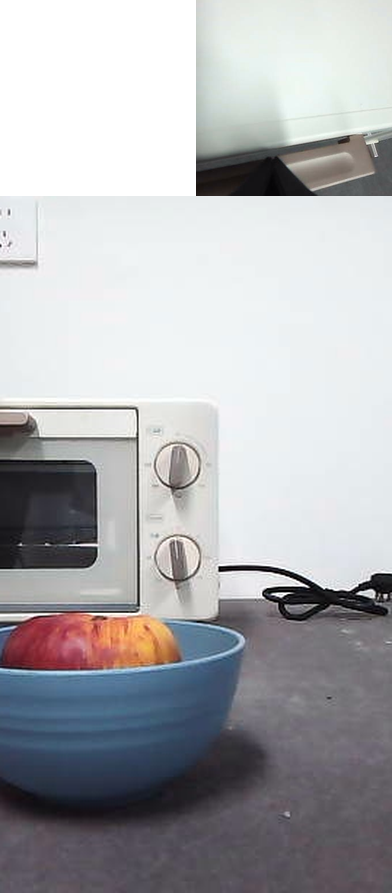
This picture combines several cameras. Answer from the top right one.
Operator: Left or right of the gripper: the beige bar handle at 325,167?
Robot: right
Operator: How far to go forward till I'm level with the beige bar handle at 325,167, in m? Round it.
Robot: 0.03 m
